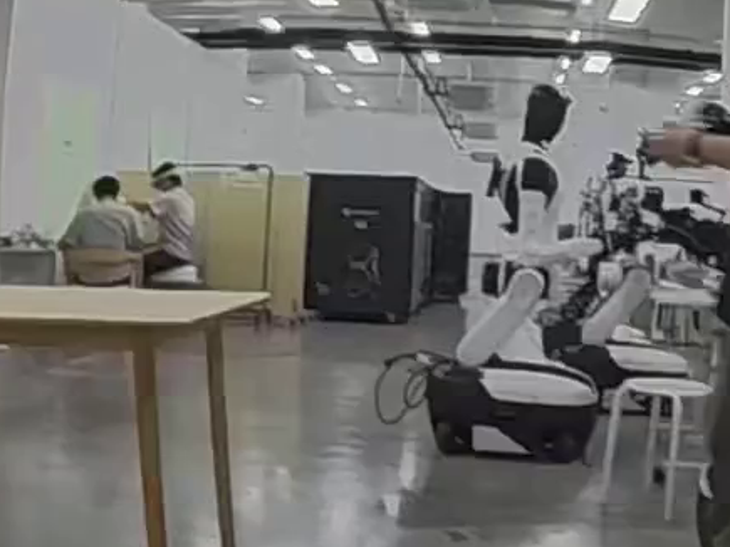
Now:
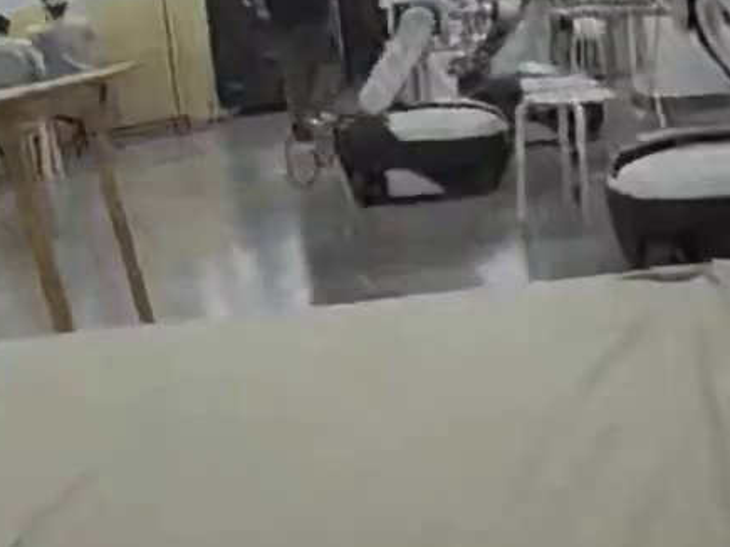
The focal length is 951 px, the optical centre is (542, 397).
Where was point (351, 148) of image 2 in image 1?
[443, 397]
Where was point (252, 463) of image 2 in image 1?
out of view
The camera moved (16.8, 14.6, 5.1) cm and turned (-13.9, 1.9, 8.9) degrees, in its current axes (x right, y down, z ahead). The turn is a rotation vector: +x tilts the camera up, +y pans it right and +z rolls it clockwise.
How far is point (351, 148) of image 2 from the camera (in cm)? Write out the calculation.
In image 1: (443, 397)
Lens distortion: too large to triangulate
Estimated depth ≈ 366.5 cm
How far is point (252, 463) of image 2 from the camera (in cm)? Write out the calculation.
In image 1: out of view, so can't triangulate
Estimated depth ≈ 69.0 cm
